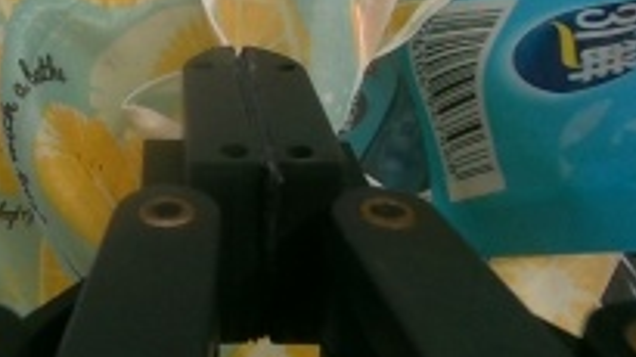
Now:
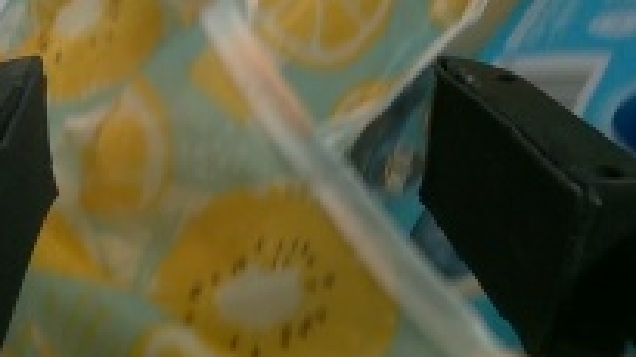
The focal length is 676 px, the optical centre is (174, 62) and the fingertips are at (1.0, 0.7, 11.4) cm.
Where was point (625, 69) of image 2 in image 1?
[530, 4]
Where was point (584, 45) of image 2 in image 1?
out of view
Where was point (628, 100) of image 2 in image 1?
[529, 31]
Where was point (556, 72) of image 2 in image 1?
[475, 11]
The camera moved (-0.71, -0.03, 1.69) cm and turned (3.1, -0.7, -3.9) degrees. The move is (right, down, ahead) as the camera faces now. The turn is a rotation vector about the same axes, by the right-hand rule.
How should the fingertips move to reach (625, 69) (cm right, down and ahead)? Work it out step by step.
In image 1: (530, 4)
Lens distortion: small
Corrected for the turn = (530, 4) rotated by (-3.1, 0.7, 3.9) degrees = (542, 65)
Shift in x = 542 - 625 = -83 px
Pixels from centre = 542 - 174 = 368 px
Depth = (focal length * move right - pixels from centre * move ahead) / shift = (676 * (-0.71) - 368 * 1.69) / (-83) = (-479.96 - 621.92) / (-83) = -1101.88 / (-83) = 13.3 cm
Right of the camera = (x - centre x) * depth / focal length = (625 - 174) * 13.3 / 676 = 8.9 cm
Down from the camera = (y - centre y) * depth / focal length = (69 - 62) * 13.3 / 676 = 0.1 cm
Offset = (right, down, depth) - fingertips = (8.9, 0.1, 13.3) - (1.0, 0.7, 11.4) = (7.9, -0.6, 1.9) cm
Between the fingers? no
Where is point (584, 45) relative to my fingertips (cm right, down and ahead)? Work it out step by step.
In image 1: out of view, so can't triangulate
Depth by eye: about 15.5 cm
Right of the camera = (x - centre x) * depth / focal length = (584 - 174) * 15.5 / 676 = 9.4 cm
Down from the camera = (y - centre y) * depth / focal length = (45 - 62) * 15.5 / 676 = -0.4 cm
Offset = (right, down, depth) - fingertips = (9.4, -0.4, 15.5) - (1.0, 0.7, 11.4) = (8.4, -1.1, 4.1) cm
Between the fingers? no
